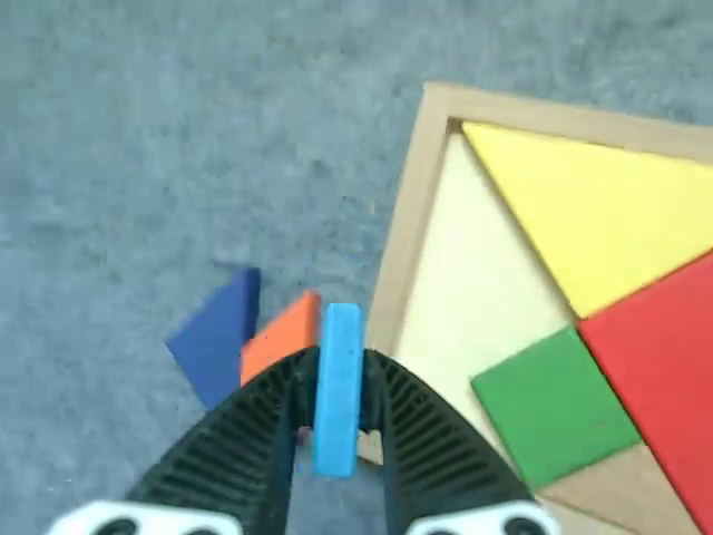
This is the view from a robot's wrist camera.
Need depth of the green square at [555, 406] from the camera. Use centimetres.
15 cm.
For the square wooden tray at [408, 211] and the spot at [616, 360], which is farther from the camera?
It would be the square wooden tray at [408, 211].
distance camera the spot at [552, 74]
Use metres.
0.16 m or so.
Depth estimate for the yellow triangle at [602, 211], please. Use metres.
It's 0.15 m away.
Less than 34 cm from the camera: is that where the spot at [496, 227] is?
yes
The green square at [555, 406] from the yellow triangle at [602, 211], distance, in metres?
It comes to 0.06 m.
